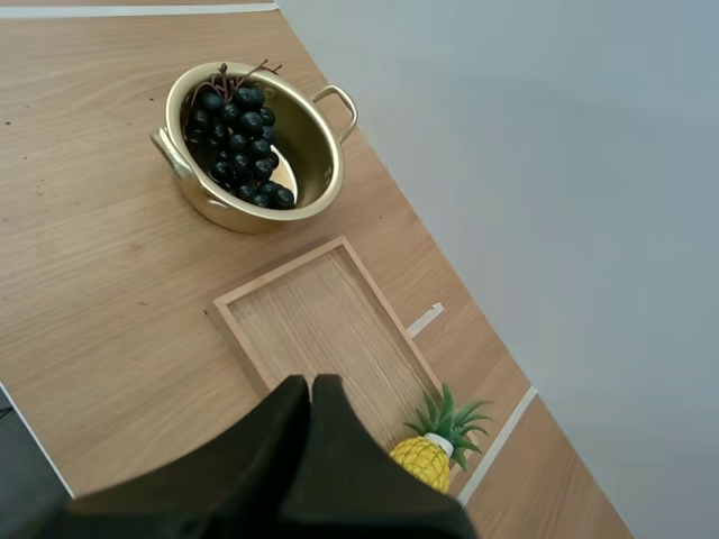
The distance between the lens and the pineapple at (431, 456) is 365 millimetres.
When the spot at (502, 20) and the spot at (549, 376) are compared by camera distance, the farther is the spot at (549, 376).
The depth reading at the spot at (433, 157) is 521 millimetres.
